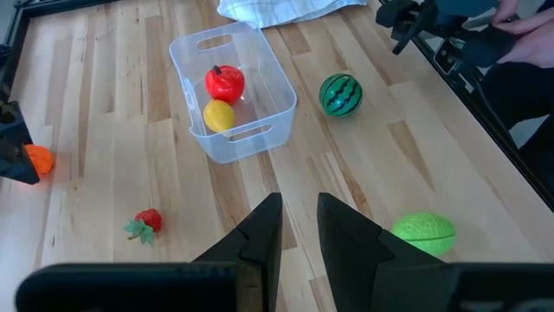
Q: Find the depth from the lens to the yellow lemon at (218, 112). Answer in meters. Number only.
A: 0.391
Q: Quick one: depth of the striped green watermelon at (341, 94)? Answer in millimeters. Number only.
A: 395
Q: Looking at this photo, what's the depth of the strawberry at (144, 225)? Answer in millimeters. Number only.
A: 332
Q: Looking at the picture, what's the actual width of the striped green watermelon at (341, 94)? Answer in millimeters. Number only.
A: 60
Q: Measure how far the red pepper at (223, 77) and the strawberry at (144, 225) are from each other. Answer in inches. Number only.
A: 8.9
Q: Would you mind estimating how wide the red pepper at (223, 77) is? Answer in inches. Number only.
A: 2.2
